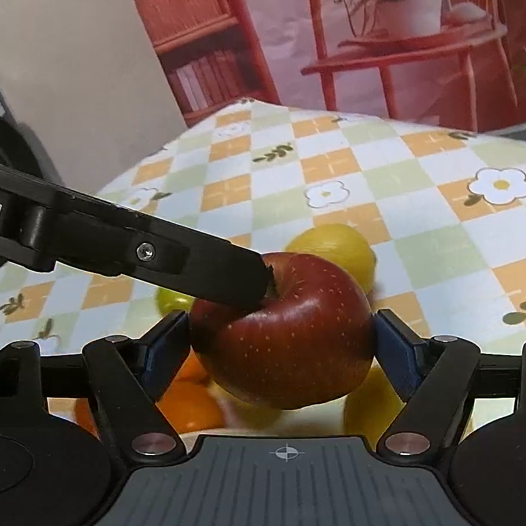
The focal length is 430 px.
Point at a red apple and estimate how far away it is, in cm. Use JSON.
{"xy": [302, 351], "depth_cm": 12.2}
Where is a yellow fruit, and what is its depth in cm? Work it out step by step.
Location: (341, 244)
Opposite edges: (305, 231), (374, 268)
Span in the image = √((374 - 305)² + (268 - 231)²) = 78 px
Physical span ≈ 4.8 cm
Depth = focal length × physical span / span in the image = 430 × 4.8 / 78 = 26.5 cm
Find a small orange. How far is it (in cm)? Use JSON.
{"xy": [187, 403], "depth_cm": 21.0}
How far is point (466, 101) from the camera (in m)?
0.874
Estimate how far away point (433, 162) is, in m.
0.383
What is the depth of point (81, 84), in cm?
114.4
